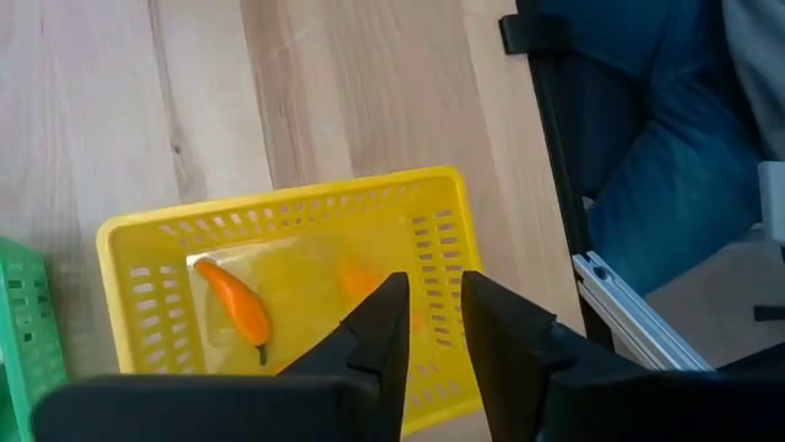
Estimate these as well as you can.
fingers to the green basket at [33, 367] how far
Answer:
15 cm
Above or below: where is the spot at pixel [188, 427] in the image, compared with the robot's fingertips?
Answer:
below
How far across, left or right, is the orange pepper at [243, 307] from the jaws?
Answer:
left by 9 cm
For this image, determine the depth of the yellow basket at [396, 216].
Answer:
23 cm
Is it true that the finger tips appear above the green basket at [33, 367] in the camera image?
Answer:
yes
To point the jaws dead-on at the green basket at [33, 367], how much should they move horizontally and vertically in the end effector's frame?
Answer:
left by 15 cm; down by 5 cm
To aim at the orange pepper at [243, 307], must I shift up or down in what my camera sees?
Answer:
down
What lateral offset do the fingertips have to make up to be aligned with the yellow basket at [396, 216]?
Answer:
left by 1 cm
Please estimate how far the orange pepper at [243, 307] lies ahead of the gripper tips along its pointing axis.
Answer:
8 cm
